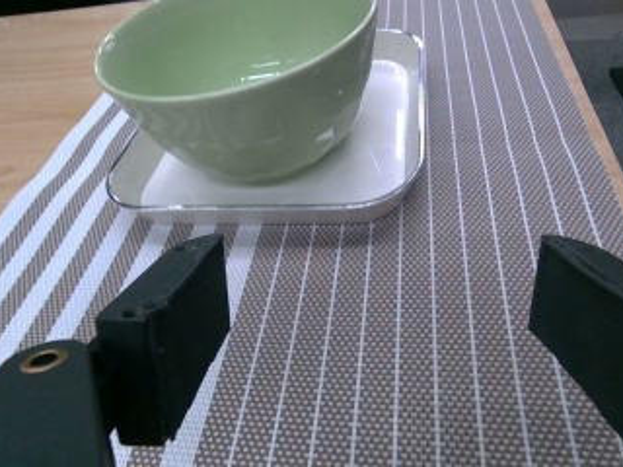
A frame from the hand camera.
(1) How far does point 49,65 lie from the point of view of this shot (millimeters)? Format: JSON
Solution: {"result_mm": 369}
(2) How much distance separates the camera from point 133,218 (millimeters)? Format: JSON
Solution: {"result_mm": 220}
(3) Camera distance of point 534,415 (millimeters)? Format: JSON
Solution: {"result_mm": 124}
